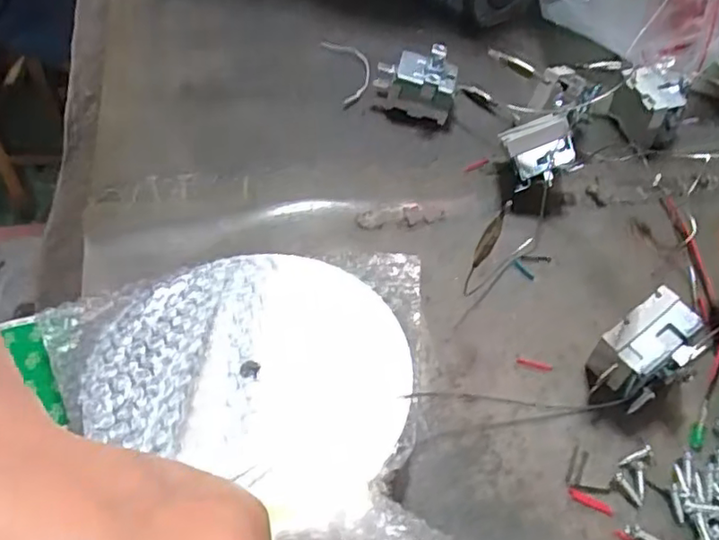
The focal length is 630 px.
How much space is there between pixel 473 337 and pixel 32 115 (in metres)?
1.321

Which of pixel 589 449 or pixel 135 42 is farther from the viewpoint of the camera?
pixel 135 42

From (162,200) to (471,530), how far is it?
0.200m

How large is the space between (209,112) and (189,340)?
0.158 metres

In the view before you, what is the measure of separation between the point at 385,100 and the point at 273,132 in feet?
0.221

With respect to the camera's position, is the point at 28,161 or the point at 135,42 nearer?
the point at 135,42

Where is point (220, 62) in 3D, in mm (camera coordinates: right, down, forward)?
(-82, -122, 368)

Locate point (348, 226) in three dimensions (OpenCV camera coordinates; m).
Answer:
(-0.005, -0.021, 0.301)

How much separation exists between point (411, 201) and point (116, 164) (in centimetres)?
15.6

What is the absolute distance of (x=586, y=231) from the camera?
318 mm

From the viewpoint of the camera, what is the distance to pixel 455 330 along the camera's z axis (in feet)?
0.901

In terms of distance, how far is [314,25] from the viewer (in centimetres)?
41.4

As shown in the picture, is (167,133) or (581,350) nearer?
(581,350)

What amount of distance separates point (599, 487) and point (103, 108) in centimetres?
32.3

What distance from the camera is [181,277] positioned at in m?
0.262

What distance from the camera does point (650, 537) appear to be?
0.222 meters

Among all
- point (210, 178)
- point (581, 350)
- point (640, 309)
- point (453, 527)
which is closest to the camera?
point (453, 527)

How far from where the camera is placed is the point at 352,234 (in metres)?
0.300

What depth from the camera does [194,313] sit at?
250 mm

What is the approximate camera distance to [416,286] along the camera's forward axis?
0.891 feet

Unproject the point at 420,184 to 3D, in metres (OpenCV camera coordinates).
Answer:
(0.032, -0.044, 0.324)

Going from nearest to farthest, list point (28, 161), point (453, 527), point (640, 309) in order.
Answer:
point (453, 527) < point (640, 309) < point (28, 161)

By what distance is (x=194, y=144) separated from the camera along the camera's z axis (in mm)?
332
